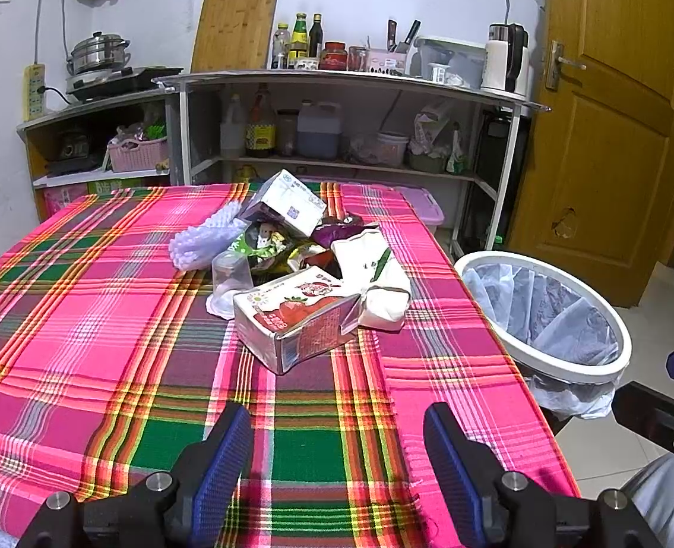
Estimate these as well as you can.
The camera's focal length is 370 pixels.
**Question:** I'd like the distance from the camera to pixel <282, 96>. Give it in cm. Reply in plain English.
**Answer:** Pixel <282, 96> lies at roughly 126.6 centimetres from the camera.

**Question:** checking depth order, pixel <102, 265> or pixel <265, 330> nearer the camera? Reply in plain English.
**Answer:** In the depth comparison of pixel <102, 265> and pixel <265, 330>, the closer one is pixel <265, 330>.

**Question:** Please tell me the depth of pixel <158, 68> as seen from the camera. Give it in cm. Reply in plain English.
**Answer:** The camera's distance to pixel <158, 68> comes out to 101.5 centimetres.

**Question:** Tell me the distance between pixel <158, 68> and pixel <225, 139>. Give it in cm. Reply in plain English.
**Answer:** The estimated distance from pixel <225, 139> to pixel <158, 68> is 39.4 centimetres.

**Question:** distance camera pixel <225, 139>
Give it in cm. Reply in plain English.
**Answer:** The distance from the camera to pixel <225, 139> is 127.6 centimetres.

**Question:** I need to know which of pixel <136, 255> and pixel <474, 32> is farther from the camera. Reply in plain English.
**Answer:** Comparing pixel <136, 255> with pixel <474, 32>, the object at greater depth is pixel <474, 32>.

